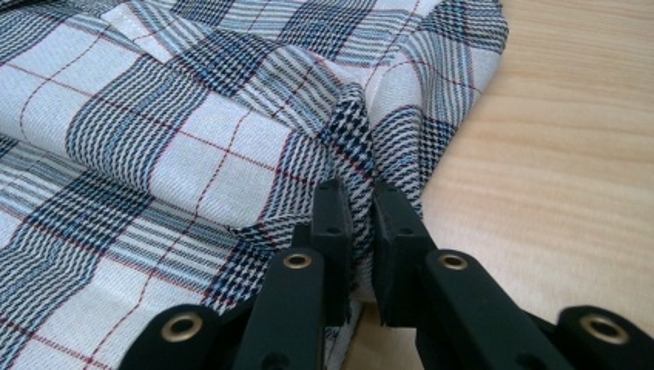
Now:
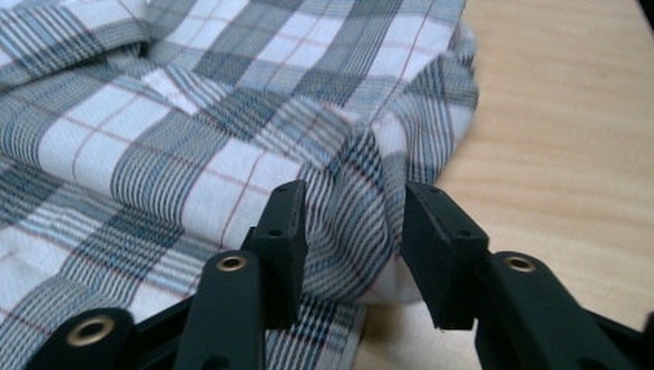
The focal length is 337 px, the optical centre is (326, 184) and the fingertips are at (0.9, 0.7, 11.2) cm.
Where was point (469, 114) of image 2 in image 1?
[494, 60]
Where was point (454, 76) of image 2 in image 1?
[478, 11]
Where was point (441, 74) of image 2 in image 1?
[463, 9]
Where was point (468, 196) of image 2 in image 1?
[497, 137]
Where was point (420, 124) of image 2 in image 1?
[435, 69]
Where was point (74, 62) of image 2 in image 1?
[23, 0]
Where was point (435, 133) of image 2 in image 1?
[452, 81]
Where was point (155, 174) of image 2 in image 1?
[119, 135]
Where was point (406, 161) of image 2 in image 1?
[420, 111]
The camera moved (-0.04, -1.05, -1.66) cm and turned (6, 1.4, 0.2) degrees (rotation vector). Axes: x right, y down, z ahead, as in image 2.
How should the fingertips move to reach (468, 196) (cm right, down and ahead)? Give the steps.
In image 1: (497, 137)
Lens distortion: small
Without the rotation = (497, 137) rotated by (-6, -1.4, -0.2) degrees = (485, 172)
Parallax in y = 172 - 196 = -24 px
Pixels from centre = 172 - 184 = -12 px
Depth = (focal length × move down - pixels from centre × move ahead) / parallax = (337 × (-1.05) - (-12) × (-1.66)) / (-24) = (-353.85 - 19.92) / (-24) = -373.77 / (-24) = 15.6 cm
Right of the camera = (x - centre x) × depth / focal length = (468 - 326) × 15.6 / 337 = 6.6 cm
Down from the camera = (y - centre y) × depth / focal length = (196 - 184) × 15.6 / 337 = 0.6 cm
Offset = (right, down, depth) - fingertips = (6.6, 0.6, 15.6) - (0.9, 0.7, 11.2) = (5.7, -0.1, 4.4) cm
Between the fingers? no
